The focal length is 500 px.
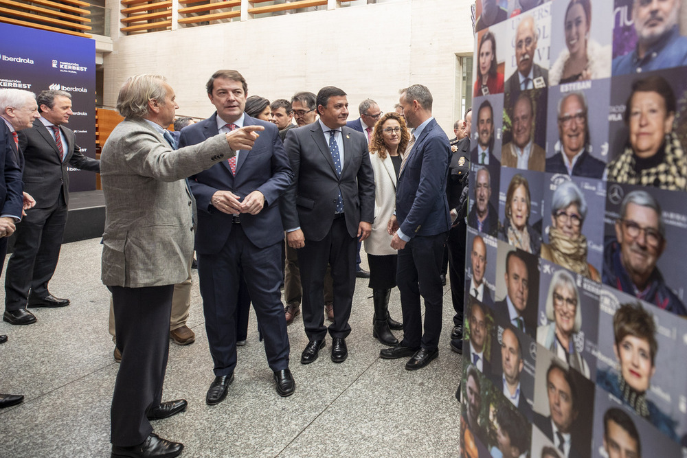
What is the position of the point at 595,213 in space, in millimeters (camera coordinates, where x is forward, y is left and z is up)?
(868, -434, 27)

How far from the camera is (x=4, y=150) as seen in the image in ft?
8.03

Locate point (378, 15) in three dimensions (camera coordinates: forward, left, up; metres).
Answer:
(9.09, -0.64, 3.85)

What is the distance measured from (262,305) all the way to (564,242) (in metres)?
1.84

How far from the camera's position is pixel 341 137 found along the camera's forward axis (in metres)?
3.01

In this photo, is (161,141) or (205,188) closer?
(161,141)

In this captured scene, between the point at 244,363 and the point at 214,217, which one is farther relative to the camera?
the point at 244,363

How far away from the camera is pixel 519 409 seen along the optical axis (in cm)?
113

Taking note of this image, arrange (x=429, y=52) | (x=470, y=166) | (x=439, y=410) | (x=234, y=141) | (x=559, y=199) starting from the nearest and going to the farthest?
(x=559, y=199), (x=470, y=166), (x=234, y=141), (x=439, y=410), (x=429, y=52)

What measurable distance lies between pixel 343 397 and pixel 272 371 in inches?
19.7

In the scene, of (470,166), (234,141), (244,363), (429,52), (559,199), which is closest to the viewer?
(559,199)

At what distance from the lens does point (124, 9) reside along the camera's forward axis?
40.1 feet

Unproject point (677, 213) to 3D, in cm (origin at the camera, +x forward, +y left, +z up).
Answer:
(71, -47, 2)

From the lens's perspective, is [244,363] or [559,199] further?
[244,363]

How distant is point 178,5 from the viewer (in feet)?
37.6

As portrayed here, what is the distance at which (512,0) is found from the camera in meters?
1.11

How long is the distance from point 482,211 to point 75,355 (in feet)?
8.81

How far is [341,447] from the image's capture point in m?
2.05

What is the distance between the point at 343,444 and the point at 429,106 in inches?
69.1

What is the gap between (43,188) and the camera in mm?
3799

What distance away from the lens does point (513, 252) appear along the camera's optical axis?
113 centimetres

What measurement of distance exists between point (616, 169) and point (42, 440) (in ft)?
7.63

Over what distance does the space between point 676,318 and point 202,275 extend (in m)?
2.19
